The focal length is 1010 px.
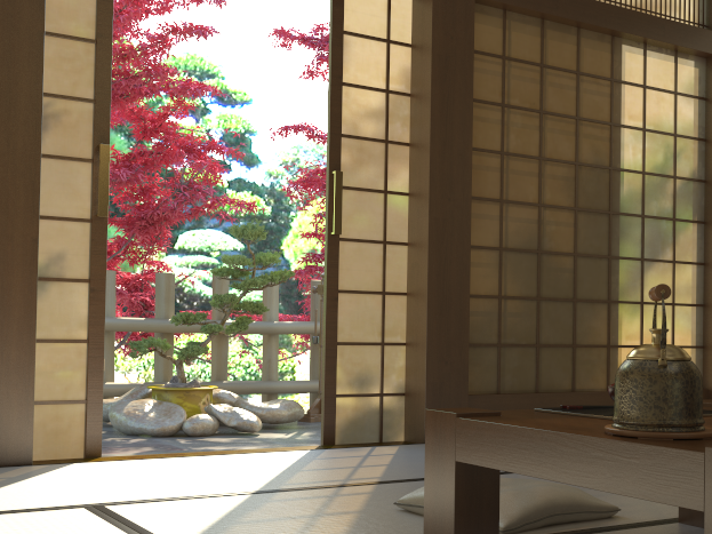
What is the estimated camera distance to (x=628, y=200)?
5.68 meters

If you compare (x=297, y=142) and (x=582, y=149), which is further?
(x=297, y=142)

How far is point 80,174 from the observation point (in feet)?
14.2

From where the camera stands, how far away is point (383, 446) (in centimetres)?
467

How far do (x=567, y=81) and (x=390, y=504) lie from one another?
314 cm

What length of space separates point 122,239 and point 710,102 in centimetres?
449

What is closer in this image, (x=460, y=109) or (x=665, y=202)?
(x=460, y=109)

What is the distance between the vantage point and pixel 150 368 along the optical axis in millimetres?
10777

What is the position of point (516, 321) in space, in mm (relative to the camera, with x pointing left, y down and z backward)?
(-838, 287, -5254)

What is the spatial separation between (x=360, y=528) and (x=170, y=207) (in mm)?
5068

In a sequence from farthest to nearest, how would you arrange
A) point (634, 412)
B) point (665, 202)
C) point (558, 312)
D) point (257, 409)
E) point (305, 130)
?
point (305, 130)
point (257, 409)
point (665, 202)
point (558, 312)
point (634, 412)

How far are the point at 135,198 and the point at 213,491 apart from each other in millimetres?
5123

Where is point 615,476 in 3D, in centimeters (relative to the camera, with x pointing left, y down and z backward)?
(-48, 39, -184)

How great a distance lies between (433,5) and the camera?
16.3ft

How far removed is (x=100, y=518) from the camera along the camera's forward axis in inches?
113

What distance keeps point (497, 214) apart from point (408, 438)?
1.24 metres

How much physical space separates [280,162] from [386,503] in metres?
8.51

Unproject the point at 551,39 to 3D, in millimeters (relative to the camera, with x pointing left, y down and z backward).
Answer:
(-1056, -1227, -5449)

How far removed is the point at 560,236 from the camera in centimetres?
542

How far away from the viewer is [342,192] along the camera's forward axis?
485 cm

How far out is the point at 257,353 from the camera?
11.2 metres

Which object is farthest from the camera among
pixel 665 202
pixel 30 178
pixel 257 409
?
pixel 257 409

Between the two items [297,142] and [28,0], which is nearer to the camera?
[28,0]
